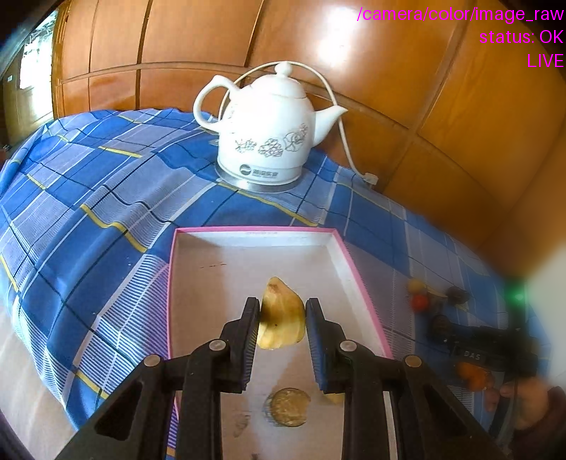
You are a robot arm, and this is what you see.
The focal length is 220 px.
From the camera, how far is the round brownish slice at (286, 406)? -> 12.9 cm
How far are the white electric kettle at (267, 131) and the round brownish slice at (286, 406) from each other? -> 30.1 cm
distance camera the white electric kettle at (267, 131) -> 25.9 cm
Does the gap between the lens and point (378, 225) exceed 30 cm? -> Yes
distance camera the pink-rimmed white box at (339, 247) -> 25.0 cm
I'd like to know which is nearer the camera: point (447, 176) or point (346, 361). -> Point (346, 361)
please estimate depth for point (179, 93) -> 43.6 cm
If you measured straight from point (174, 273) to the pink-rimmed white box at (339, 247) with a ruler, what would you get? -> 18.2 cm
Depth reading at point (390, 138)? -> 38.3 cm
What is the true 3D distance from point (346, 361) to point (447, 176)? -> 51.9 cm
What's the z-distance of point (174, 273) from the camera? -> 18.4 cm
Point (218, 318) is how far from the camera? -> 18.6 cm
